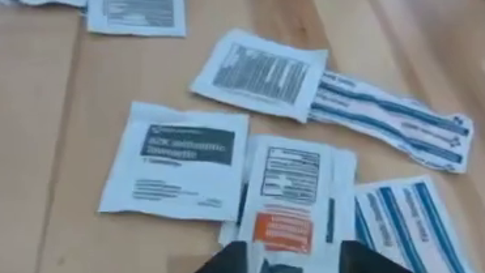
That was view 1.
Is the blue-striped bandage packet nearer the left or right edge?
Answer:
right
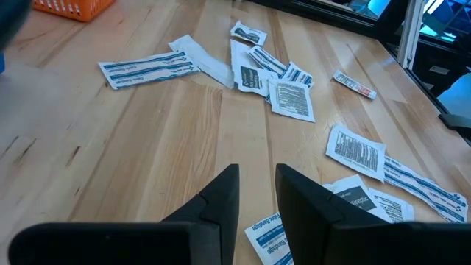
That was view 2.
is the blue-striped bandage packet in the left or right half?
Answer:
left
